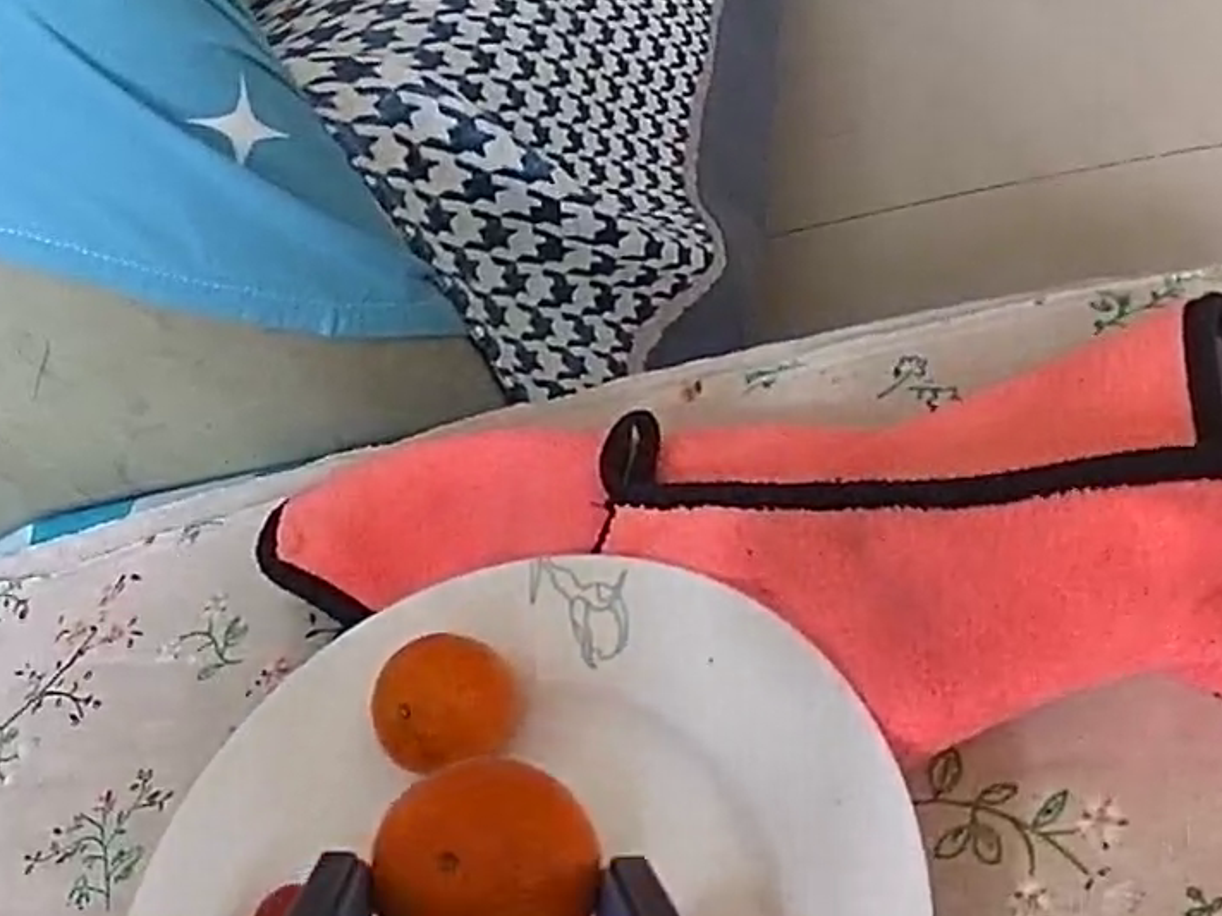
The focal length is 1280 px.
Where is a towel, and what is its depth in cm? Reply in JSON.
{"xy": [1166, 504], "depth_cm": 19.7}
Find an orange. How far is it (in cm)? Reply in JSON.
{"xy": [451, 698], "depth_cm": 27.8}
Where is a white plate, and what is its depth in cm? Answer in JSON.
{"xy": [717, 751], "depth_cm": 25.6}
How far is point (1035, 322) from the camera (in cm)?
29.5
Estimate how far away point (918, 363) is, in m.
0.309
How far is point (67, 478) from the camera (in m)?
0.477
